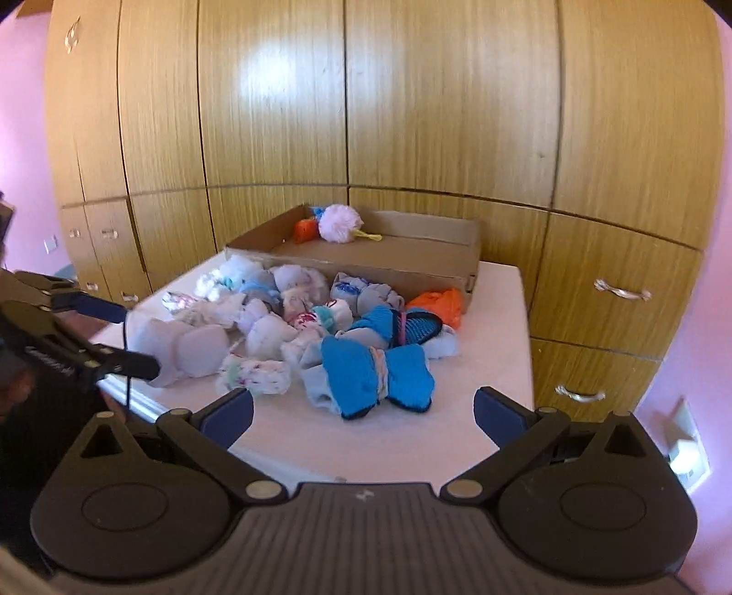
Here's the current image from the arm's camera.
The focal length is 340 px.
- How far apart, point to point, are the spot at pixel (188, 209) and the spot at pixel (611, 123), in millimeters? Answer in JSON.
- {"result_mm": 857}
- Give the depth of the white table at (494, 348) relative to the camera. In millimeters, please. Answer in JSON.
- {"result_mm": 303}
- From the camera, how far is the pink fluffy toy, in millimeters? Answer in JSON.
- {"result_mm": 508}
